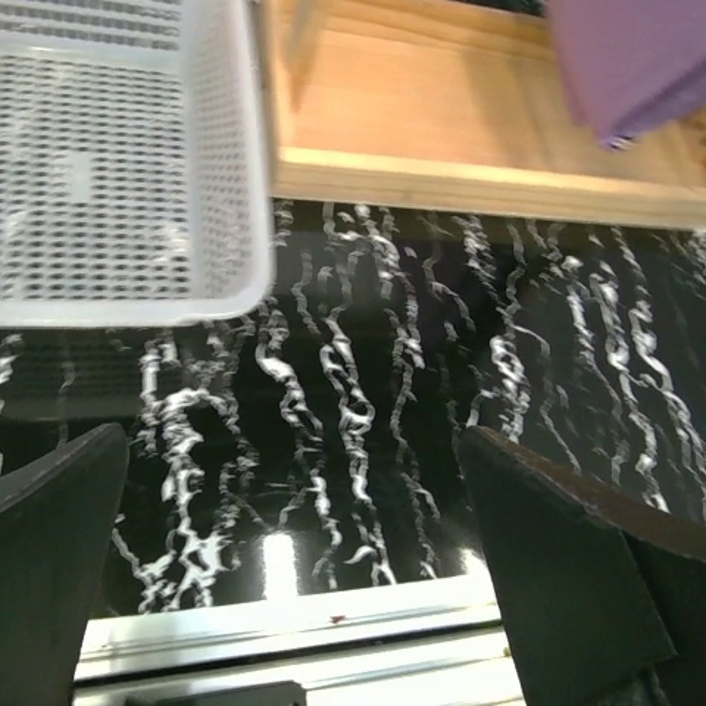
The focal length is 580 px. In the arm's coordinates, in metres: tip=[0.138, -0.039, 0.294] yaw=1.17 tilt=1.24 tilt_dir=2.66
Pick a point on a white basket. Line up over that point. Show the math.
White basket: at (49, 162)
Spot straight below the gripper: (202, 525)
Gap right in the image ≈ -0.150 m
Gap up in the image ≈ 0.287 m
Image right, in the arm's axes = (cos(yaw), sin(yaw)) = (cos(1.17), sin(1.17)) = (0.390, 0.921)
Image up, in the arm's axes = (-sin(yaw), cos(yaw)) = (-0.921, 0.390)
Move = gap right × image right + gap up × image up = -0.150 × (0.390, 0.921) + 0.287 × (-0.921, 0.390) = (-0.323, -0.026) m
Target = tip + move = (0.138, -0.039) + (-0.323, -0.026) = (-0.185, -0.065) m
Distance to move = √((-0.323)² + (-0.026)²) = 0.324 m
Lined up to begin with (within 0.02 m)? 0.324 ≥ 0.02, so no
